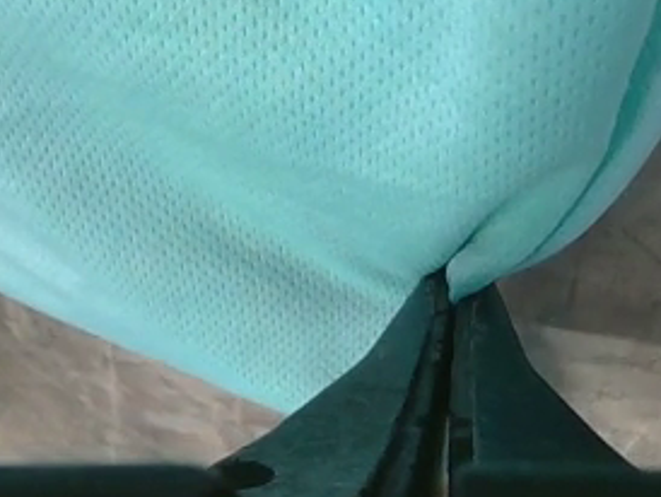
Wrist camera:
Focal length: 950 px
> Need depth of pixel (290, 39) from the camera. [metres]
0.110 metres
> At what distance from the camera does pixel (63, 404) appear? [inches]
11.2 inches
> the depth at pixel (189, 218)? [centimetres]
14.8 centimetres
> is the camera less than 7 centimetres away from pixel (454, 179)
no
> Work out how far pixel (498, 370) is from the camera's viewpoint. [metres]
0.102 metres
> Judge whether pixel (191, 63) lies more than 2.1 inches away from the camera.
yes
